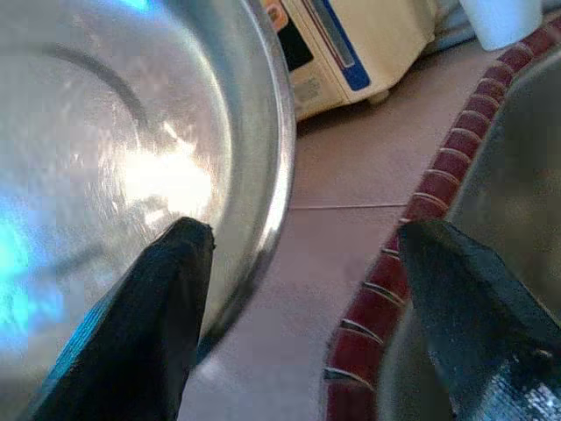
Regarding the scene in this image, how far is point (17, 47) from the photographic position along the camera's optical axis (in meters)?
0.12

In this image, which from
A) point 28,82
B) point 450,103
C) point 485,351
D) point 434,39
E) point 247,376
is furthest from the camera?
point 434,39

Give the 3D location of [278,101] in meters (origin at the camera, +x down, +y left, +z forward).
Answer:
(-0.039, 0.000, 0.128)

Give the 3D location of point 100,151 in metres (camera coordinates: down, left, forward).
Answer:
(-0.021, 0.067, 0.132)

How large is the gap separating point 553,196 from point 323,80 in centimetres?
18.1

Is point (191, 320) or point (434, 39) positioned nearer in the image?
point (191, 320)

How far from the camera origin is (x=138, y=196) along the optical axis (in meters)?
0.13

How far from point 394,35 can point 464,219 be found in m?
0.15

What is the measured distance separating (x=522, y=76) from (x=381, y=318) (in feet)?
0.64

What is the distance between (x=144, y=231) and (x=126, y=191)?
17 millimetres

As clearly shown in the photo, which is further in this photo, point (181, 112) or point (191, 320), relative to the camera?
point (181, 112)

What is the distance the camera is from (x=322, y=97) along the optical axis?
0.29 metres

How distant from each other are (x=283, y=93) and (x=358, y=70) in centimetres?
15.5

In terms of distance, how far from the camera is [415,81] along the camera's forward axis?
293 mm

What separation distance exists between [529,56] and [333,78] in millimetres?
130

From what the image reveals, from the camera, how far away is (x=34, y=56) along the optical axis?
12.2cm

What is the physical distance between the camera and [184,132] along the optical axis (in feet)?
0.45

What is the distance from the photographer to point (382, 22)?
250 millimetres

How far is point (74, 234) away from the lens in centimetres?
12.5

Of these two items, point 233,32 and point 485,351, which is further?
point 233,32

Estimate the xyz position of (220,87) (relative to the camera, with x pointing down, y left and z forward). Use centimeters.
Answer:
(-4.6, 2.2, 13.4)

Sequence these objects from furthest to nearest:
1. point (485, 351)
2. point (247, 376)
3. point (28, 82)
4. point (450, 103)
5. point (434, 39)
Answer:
point (434, 39), point (450, 103), point (247, 376), point (28, 82), point (485, 351)

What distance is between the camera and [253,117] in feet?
0.43
